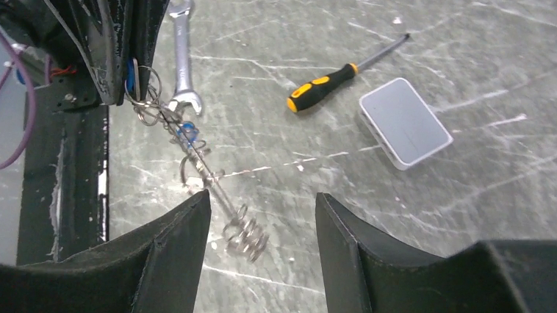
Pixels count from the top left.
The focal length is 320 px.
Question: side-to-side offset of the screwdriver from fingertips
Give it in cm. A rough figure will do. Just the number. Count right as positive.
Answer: 5

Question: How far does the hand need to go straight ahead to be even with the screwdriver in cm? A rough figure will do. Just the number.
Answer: 24

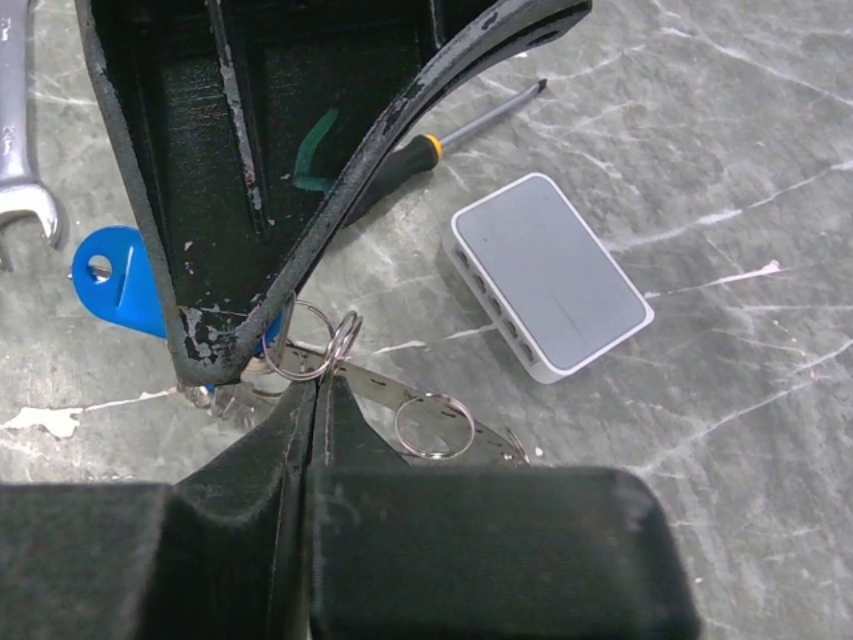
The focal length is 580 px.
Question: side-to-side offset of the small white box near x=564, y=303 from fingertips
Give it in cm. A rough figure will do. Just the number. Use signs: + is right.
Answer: 12

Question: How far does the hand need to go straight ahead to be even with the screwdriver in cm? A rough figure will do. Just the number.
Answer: 20

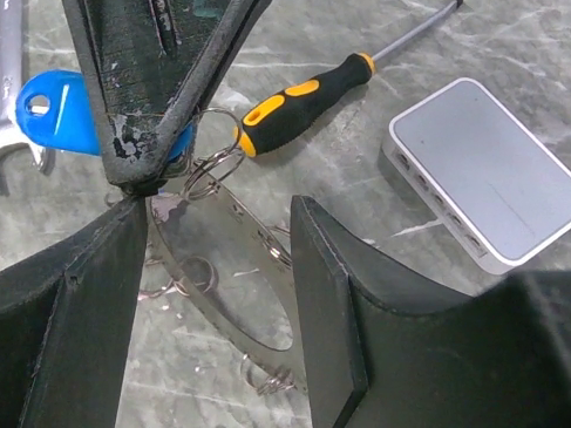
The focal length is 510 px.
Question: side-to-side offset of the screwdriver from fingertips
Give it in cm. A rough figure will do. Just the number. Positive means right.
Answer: 3

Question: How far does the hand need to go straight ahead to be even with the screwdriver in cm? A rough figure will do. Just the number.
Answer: 13

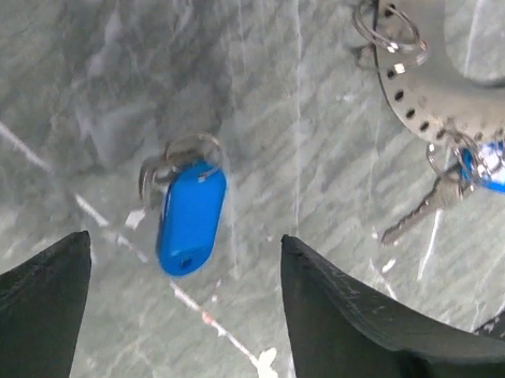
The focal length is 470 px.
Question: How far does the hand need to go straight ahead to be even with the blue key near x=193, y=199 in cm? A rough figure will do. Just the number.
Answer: 2

